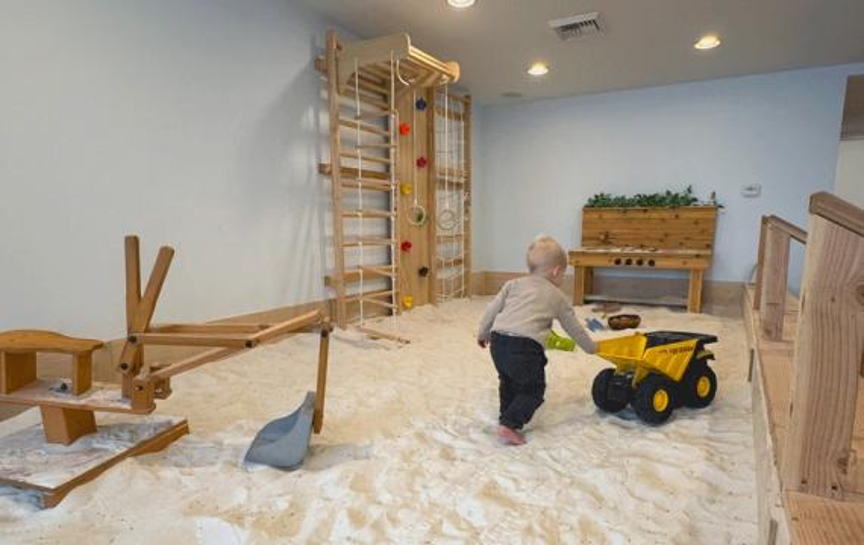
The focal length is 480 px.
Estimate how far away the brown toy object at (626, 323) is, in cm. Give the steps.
Edges: (607, 324), (641, 320)
Physical size ≈ 27.4 cm
Size in pixels = √((641 - 607)² + (324 - 320)²) = 34 px
Distance = focal length · physical size / size in pixels = 480 · 27.4 / 34 = 386.8 cm
